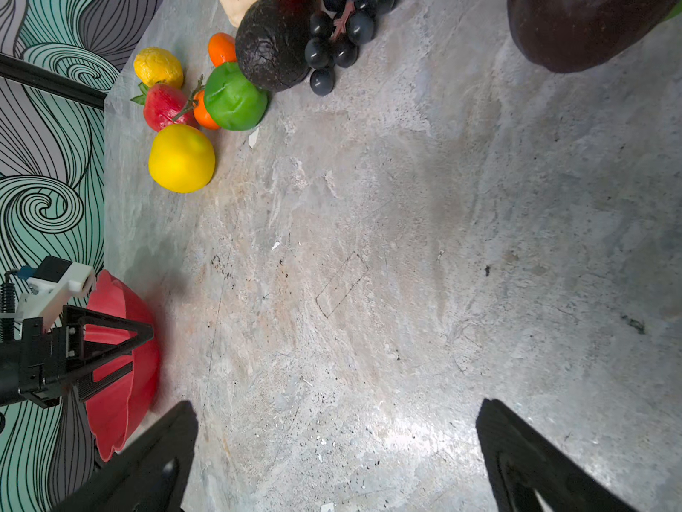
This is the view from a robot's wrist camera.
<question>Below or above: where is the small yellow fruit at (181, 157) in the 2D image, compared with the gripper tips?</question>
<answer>above</answer>
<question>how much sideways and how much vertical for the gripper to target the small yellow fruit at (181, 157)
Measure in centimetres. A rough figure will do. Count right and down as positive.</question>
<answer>(-16, -3)</answer>
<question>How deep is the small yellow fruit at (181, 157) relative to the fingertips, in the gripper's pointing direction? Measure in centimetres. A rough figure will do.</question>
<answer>25</answer>
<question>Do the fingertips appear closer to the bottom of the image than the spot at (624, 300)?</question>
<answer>yes</answer>
